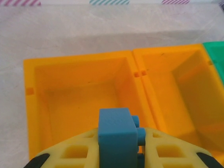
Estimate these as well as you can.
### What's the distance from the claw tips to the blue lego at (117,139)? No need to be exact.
About 2 cm straight-line.

